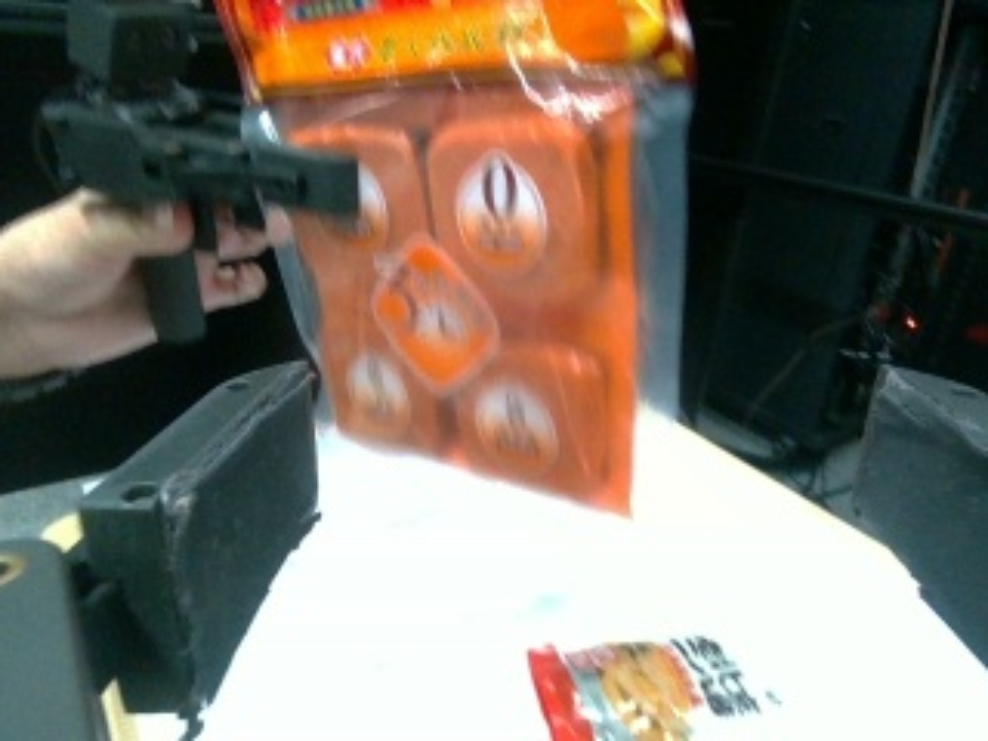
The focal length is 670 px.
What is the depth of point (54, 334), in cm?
30.5
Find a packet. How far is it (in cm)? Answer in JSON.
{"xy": [483, 297], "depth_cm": 24.6}
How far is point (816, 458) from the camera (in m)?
1.835
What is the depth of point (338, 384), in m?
0.298
